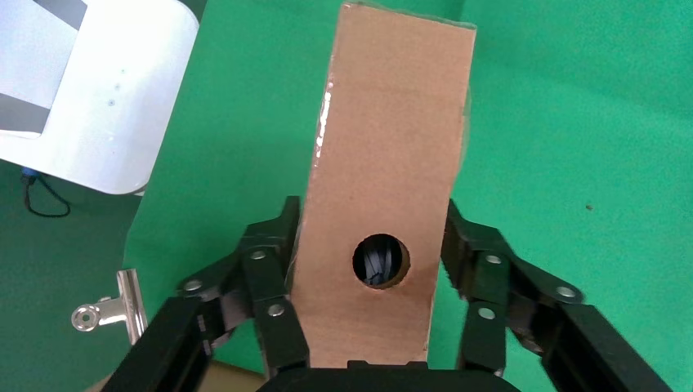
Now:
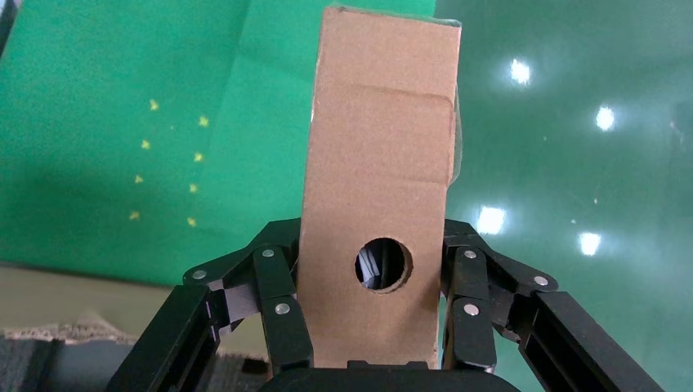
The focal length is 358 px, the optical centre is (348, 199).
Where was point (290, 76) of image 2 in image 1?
[529, 82]
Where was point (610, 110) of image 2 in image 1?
out of view
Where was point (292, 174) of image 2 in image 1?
[531, 238]
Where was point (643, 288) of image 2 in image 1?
out of view
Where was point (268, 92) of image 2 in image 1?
[494, 110]
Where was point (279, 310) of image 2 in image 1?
on the gripper
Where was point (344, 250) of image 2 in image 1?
moved
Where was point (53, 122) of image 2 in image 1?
[219, 167]
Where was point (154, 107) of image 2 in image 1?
hidden
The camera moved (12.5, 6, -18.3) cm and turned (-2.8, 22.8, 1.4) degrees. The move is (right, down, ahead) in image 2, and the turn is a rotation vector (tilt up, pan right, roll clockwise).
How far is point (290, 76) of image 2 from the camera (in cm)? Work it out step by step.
In image 1: (529, 82)
Lens distortion: small
Without the rotation = (529, 82) rotated by (2.8, -22.8, -1.4) degrees = (372, 73)
Parallax in x = 372 - 290 = 82 px
Pixels from centre = 372 - 348 = 24 px
Depth = (focal length · move right - pixels from centre · move ahead) / parallax = (358 · 12.5 - 24 · (-18.3)) / 82 = (4475 - (-439.2)) / 82 = 4914.2 / 82 = 59.9 cm
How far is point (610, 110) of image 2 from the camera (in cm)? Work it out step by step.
In image 1: out of view, so can't triangulate
Depth by eye ≈ 84.6 cm
